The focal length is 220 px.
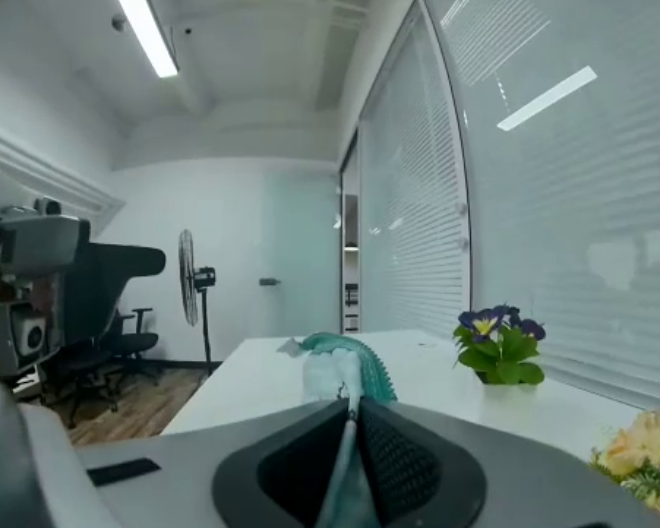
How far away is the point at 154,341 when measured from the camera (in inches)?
76.57

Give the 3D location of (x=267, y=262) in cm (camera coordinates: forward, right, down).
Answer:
(237.1, -67.3, -2.1)

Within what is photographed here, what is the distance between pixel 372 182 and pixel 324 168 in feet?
4.445

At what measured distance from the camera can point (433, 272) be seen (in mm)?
693

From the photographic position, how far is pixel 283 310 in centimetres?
235.0

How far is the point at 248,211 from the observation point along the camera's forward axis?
2402mm

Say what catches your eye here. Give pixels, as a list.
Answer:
- fabric [334,508]

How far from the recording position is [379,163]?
4.143ft

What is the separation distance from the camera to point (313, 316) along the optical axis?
7.825 feet

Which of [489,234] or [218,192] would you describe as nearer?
[489,234]

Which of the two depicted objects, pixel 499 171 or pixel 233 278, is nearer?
pixel 499 171

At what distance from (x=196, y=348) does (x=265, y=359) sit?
7.519 ft

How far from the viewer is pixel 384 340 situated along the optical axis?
24.92 inches

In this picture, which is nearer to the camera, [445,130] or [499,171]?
[499,171]

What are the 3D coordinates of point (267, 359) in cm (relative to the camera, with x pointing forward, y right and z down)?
(49.0, -15.2, 22.0)

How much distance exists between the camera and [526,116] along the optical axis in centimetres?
32.7

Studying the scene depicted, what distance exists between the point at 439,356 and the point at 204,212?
104.05 inches

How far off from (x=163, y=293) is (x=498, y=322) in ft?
9.513
